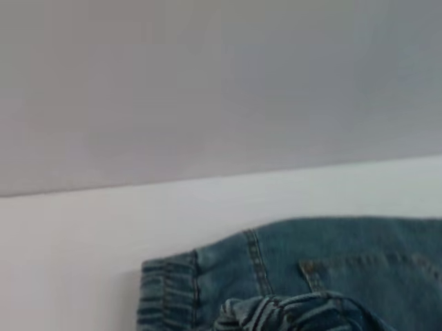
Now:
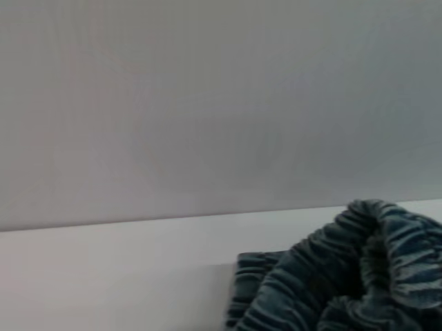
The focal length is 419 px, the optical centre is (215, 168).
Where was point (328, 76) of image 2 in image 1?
[194, 74]
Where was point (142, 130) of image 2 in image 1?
[53, 115]
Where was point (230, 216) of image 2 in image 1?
[135, 184]
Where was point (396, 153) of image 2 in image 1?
[257, 131]
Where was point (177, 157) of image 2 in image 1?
[85, 137]
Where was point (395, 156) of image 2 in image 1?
[257, 133]
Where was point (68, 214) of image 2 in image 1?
out of view
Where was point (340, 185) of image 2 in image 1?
[220, 158]
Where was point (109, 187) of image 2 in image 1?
[30, 162]
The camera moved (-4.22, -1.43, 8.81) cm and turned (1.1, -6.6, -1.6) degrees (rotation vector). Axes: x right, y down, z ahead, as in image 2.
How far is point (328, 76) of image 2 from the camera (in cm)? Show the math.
In image 1: (194, 74)
Lens distortion: small
Without the rotation = (194, 74) rotated by (-1.1, 6.6, 1.6) degrees = (245, 82)
Disparity in x = 245 - 328 = -83 px
Pixels from centre = 245 - 215 = 30 px
Depth = (focal length * move right - pixels from centre * move ahead) / disparity = (419 * (-4.22) - 30 * 8.81) / (-83) = (-1768.18 - 264.3) / (-83) = -2032.48 / (-83) = 24.5 cm
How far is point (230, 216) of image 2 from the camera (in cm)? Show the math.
In image 1: (135, 184)
Lens distortion: small
Without the rotation = (135, 184) rotated by (-1.1, 6.6, 1.6) degrees = (184, 190)
Disparity in x = 184 - 230 = -46 px
Pixels from centre = 184 - 215 = -31 px
Depth = (focal length * move right - pixels from centre * move ahead) / disparity = (419 * (-4.22) - (-31) * 8.81) / (-46) = (-1768.18 - (-273.11)) / (-46) = -1495.07 / (-46) = 32.5 cm
